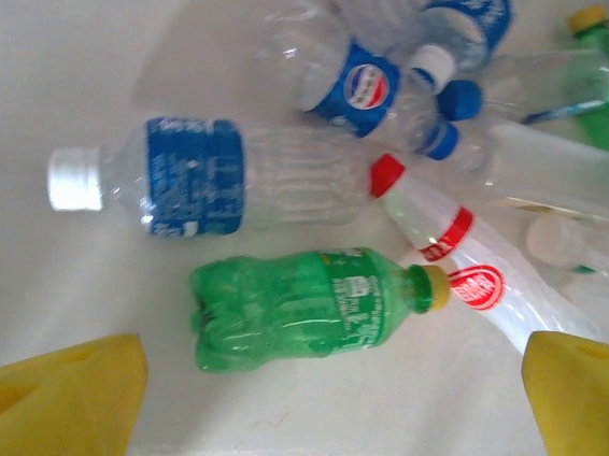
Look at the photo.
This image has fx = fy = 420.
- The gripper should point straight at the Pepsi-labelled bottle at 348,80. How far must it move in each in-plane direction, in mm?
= 10 right, then 27 up
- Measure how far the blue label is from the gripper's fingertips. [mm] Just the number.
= 133
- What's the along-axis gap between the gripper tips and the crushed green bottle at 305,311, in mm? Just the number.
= 104
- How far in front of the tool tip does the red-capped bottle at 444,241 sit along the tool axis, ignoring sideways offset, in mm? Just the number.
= 172
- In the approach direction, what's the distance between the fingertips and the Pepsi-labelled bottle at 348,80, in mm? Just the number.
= 184
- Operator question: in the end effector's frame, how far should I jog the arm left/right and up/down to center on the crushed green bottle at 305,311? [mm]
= 14 left, then 77 down
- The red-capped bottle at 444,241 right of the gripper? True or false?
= true
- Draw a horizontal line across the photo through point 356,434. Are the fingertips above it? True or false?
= true
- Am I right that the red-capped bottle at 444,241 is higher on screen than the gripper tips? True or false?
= true
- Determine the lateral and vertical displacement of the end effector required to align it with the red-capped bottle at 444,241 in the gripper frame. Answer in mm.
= 76 right, then 76 down
